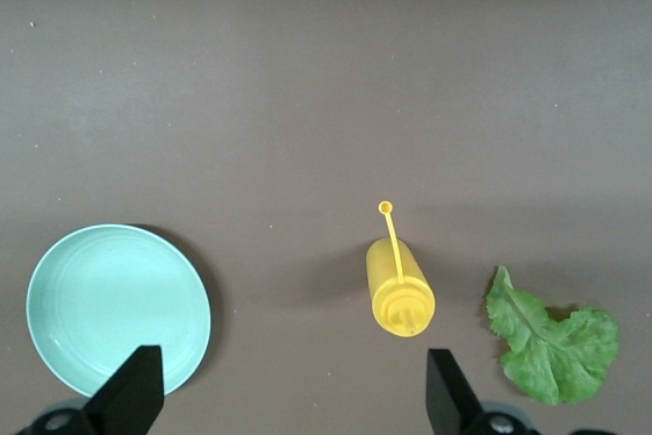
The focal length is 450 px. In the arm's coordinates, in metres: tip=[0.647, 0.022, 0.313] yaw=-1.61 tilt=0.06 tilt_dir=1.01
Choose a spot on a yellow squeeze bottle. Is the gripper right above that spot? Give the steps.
Yellow squeeze bottle: pixel (403, 304)
Spot straight below the gripper: (329, 225)
Gap right in the picture ≈ 0.058 m
Gap up in the picture ≈ -0.036 m
Picture right, in the arm's axes = (cos(yaw), sin(yaw)) = (cos(-1.61), sin(-1.61)) = (-0.039, -0.999)
Picture up, in the arm's axes = (-sin(yaw), cos(yaw)) = (0.999, -0.039)
Move = gap right * picture right + gap up * picture up = 0.058 * (-0.039, -0.999) + (-0.036) * (0.999, -0.039) = (-0.038, -0.057) m
Target = tip + move = (0.647, 0.022) + (-0.038, -0.057) = (0.609, -0.035) m
Length of the move = sqrt((-0.038)^2 + (-0.057)^2) = 0.069 m
Lined up (within 0.02 m)? 0.069 >= 0.02, so no
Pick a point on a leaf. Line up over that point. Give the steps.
Leaf: pixel (559, 361)
Spot straight below the gripper: (329, 225)
Gap right in the picture ≈ 0.242 m
Gap up in the picture ≈ -0.147 m
Picture right, in the arm's axes = (cos(yaw), sin(yaw)) = (cos(-1.61), sin(-1.61)) = (-0.039, -0.999)
Picture up, in the arm's axes = (-sin(yaw), cos(yaw)) = (0.999, -0.039)
Move = gap right * picture right + gap up * picture up = 0.242 * (-0.039, -0.999) + (-0.147) * (0.999, -0.039) = (-0.156, -0.236) m
Target = tip + move = (0.647, 0.022) + (-0.156, -0.236) = (0.491, -0.214) m
Length of the move = sqrt((-0.156)^2 + (-0.236)^2) = 0.283 m
Lined up already (within 0.02 m)? 0.283 >= 0.02, so no
